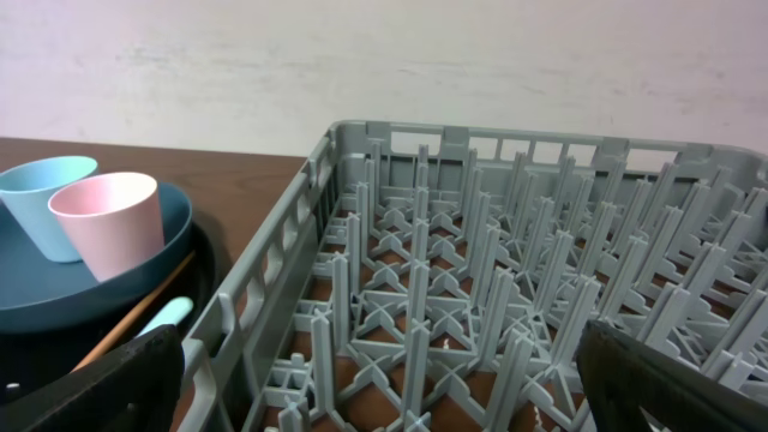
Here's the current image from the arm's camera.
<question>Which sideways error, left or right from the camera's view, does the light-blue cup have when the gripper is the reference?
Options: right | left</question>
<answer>left</answer>
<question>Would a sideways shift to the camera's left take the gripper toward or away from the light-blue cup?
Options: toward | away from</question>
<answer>toward</answer>
